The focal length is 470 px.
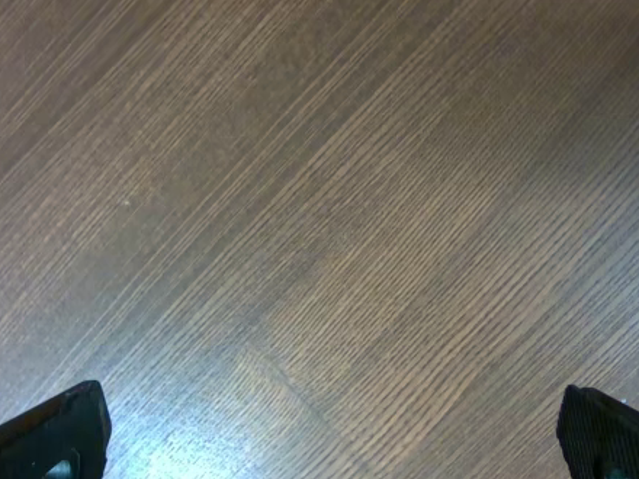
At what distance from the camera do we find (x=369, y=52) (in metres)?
0.255

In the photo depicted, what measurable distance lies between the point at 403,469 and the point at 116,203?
213mm

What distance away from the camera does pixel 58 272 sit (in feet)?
0.909

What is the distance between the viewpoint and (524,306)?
0.772ft

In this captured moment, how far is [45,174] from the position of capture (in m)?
0.281

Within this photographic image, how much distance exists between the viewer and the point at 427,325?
243mm

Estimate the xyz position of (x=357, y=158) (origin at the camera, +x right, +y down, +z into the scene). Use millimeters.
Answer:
(21, -43, 253)

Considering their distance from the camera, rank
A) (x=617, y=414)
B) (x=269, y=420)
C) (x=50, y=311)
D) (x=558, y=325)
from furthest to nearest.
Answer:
1. (x=50, y=311)
2. (x=269, y=420)
3. (x=558, y=325)
4. (x=617, y=414)

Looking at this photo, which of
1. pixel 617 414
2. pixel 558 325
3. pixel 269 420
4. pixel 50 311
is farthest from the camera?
pixel 50 311

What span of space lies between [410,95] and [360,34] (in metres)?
0.044

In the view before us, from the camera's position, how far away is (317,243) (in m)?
0.254

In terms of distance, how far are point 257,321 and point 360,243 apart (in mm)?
70

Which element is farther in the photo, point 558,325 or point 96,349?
point 96,349

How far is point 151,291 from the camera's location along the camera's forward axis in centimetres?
26.8

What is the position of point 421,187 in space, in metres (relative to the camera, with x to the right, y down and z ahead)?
(0.054, -0.027, 0.247)

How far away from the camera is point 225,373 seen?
25.8cm

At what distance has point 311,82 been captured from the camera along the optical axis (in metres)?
0.259

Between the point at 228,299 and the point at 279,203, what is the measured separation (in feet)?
0.194

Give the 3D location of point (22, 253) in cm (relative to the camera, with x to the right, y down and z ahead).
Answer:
(-17.2, 0.8, 28.1)

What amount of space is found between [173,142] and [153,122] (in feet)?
0.057

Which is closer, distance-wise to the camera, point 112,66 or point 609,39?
point 609,39

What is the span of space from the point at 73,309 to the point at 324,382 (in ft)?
0.487
